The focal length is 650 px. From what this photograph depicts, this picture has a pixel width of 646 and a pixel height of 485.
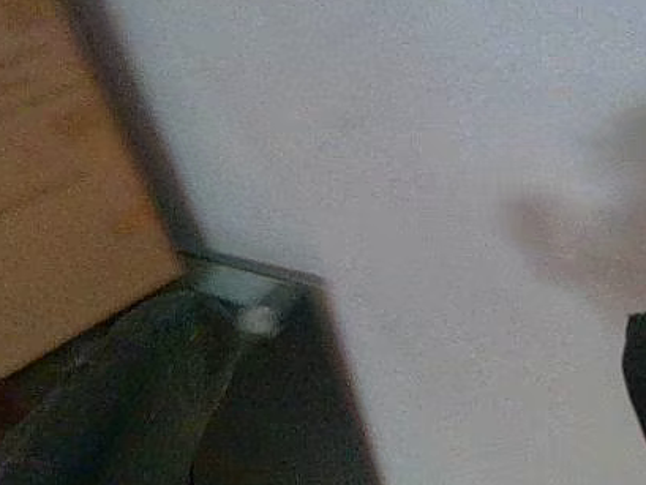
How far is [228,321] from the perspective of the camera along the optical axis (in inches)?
3.93

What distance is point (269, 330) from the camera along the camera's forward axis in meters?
0.519

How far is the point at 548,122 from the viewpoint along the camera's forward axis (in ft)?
1.221

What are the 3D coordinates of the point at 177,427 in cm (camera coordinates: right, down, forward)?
(-1.8, 2.3, 8.0)

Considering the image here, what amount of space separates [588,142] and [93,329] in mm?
411

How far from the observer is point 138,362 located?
0.076 meters

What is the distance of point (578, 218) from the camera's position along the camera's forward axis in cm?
40.0

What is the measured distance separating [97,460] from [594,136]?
0.356 metres

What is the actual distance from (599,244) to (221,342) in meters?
0.360

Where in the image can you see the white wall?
(466,112)

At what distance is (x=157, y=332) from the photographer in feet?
0.269

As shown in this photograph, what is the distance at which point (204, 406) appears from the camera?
0.292ft

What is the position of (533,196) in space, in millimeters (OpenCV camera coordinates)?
(137, -30, 411)

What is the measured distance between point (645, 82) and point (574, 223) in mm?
107

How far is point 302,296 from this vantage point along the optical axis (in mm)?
565
